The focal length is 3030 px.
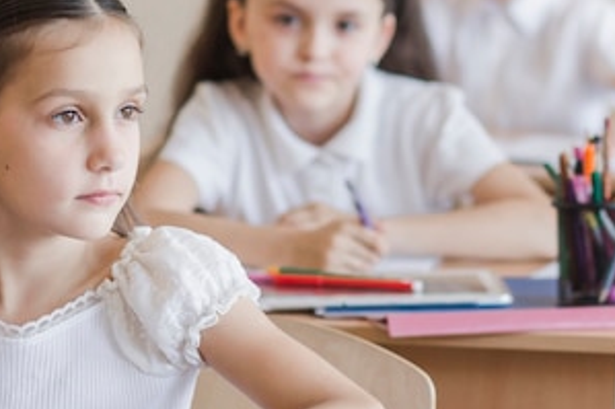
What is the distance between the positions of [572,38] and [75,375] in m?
3.42

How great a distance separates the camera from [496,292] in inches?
137

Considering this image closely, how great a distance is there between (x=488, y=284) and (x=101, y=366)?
102 centimetres

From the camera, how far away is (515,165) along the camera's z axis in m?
4.62

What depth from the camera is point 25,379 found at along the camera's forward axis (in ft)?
8.57

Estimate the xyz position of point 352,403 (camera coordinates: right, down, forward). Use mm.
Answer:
(35, 153, 2329)

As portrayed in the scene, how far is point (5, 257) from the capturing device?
2645mm

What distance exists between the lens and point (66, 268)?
8.69 ft

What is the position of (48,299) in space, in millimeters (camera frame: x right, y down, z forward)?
(-225, 82, 2638)

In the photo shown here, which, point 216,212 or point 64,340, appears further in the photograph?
point 216,212

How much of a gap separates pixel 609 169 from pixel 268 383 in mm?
1238

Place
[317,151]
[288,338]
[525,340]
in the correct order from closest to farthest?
[288,338] → [525,340] → [317,151]

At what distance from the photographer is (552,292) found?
358 cm

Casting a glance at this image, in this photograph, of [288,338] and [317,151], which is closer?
[288,338]

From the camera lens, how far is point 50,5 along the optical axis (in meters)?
2.55

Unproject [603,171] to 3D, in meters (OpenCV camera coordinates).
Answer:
(0.34, -0.04, 3.48)

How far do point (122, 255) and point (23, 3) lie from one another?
0.24 metres

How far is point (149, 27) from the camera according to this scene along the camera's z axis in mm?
7386

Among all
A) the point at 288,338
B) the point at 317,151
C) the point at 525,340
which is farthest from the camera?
the point at 317,151

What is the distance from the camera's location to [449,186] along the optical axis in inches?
169

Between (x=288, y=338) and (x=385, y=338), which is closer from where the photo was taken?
(x=288, y=338)

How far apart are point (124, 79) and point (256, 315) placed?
0.22 meters

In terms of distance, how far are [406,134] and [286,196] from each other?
0.20m
